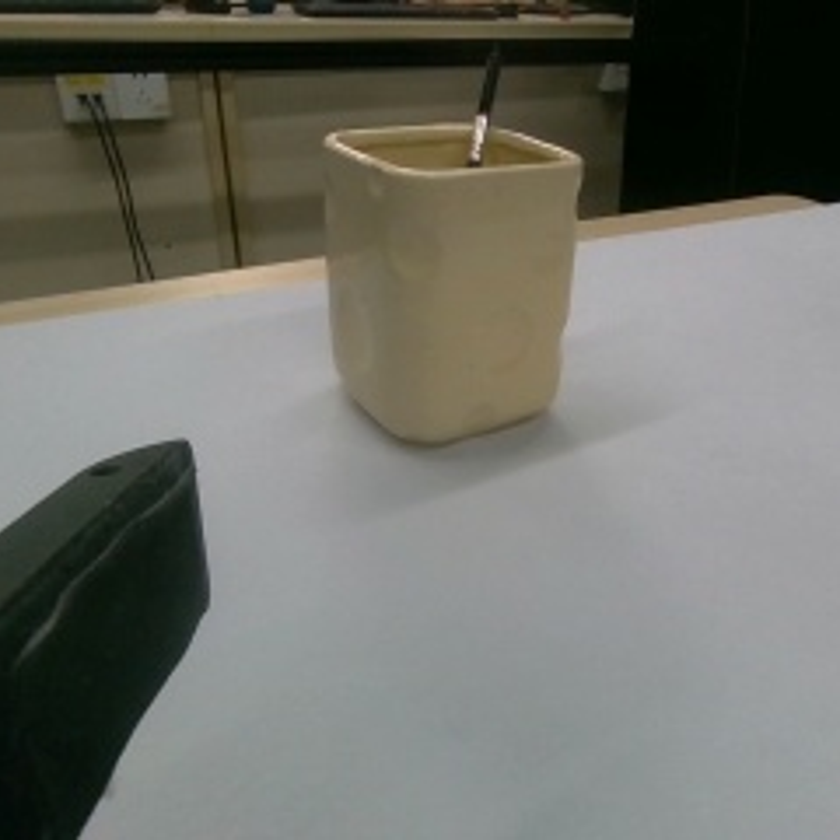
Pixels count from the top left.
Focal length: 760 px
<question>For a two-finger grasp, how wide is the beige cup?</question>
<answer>9.4 centimeters</answer>
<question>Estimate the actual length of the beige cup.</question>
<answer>13.4 centimeters</answer>
